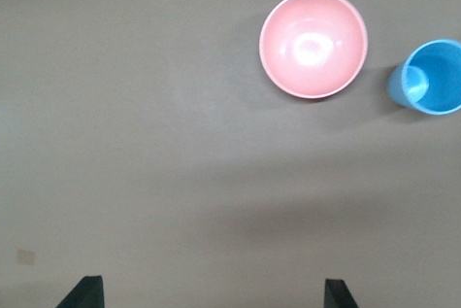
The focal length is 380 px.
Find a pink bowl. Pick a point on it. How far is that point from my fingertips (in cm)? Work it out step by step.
Where the fingertips would meet: at (217, 287), depth: about 16.4 cm
Pink bowl: at (313, 34), depth: about 51.5 cm
Ahead = object depth - fingertip depth = 51.5 - 16.4 = 35.1 cm
Right of the fingertips: about 10.9 cm
Down from the fingertips: about -21.8 cm
Distance = sqrt(ahead^2 + right^2 + down^2) = sqrt(35.1^2 + 10.9^2 + (-21.8)^2) = 42.7 cm
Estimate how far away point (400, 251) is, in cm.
54.1
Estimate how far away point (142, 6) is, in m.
0.548
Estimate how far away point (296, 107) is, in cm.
53.9
